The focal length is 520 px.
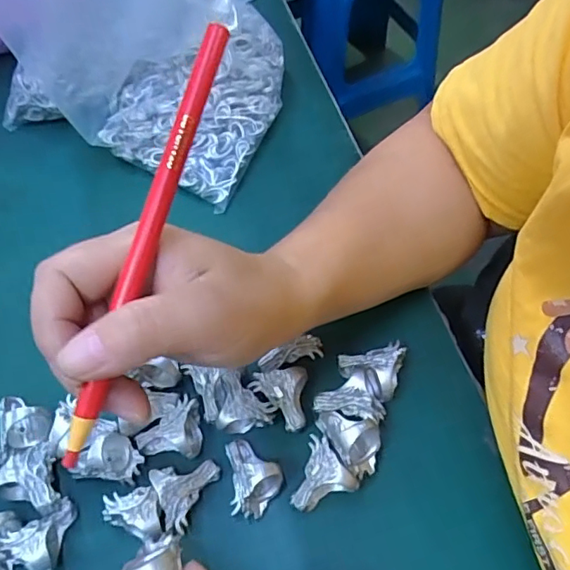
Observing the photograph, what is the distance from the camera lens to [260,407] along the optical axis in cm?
29.8

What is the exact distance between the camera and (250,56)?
1.352ft

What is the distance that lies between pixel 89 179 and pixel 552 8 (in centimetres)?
31.6

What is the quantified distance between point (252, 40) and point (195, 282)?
296 mm

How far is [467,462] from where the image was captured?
29.9 cm

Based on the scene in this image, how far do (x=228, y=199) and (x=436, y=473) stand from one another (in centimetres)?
22.9

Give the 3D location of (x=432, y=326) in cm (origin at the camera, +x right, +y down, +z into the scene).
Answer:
(9.4, 2.7, 33.1)

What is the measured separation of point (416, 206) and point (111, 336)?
190 mm

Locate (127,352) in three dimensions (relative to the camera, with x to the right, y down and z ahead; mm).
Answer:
(-53, 23, 175)

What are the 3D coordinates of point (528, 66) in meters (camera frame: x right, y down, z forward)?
(0.114, -0.102, 0.242)

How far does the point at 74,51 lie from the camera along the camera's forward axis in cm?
40.4

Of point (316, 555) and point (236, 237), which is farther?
point (236, 237)

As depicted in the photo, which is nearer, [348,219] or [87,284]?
[87,284]

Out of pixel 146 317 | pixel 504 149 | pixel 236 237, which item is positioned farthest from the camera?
pixel 236 237

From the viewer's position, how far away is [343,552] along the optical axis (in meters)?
0.28

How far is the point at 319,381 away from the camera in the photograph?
313mm

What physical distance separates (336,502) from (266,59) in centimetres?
33.2

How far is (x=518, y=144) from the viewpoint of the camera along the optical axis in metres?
0.25

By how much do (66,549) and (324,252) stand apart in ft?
0.70

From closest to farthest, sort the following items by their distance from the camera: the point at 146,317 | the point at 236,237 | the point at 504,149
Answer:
1. the point at 146,317
2. the point at 504,149
3. the point at 236,237

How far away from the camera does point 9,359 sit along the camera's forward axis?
1.130 feet

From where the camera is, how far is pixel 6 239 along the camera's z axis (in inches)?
15.04
